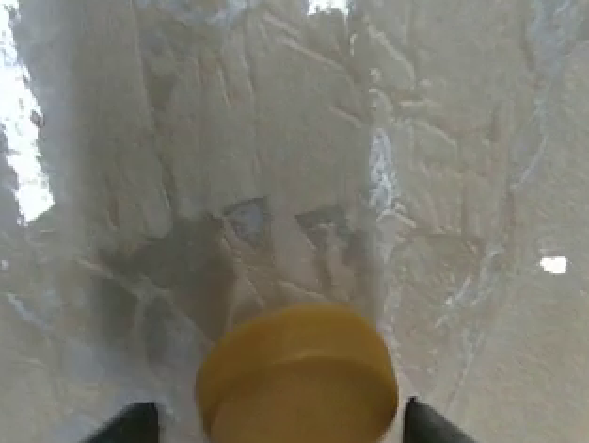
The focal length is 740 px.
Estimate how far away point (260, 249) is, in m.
0.152
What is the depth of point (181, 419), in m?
0.169
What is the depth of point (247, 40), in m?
0.132
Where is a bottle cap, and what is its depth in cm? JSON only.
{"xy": [298, 391], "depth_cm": 13.9}
